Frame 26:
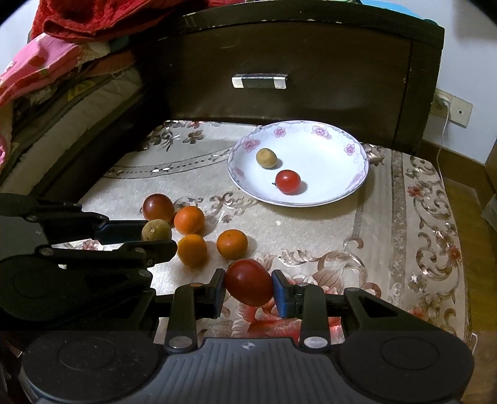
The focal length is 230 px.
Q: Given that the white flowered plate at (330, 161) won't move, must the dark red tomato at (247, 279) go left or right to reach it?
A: Right.
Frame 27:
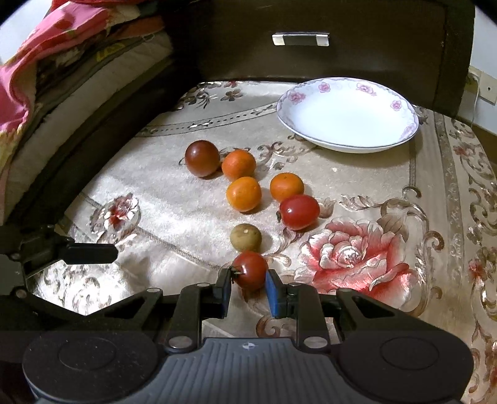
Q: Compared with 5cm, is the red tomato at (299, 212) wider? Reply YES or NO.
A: NO.
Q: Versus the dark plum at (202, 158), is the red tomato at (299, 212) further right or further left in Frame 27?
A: Right.
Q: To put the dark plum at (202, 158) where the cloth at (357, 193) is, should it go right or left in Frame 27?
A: Right.
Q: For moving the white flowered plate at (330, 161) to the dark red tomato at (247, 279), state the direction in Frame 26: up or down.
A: Down.
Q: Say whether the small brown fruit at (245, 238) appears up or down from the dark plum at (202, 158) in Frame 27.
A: Down.
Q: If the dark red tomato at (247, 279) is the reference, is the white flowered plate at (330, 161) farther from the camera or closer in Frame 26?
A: Farther.
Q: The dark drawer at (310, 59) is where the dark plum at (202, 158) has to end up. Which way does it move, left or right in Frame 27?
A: Right.
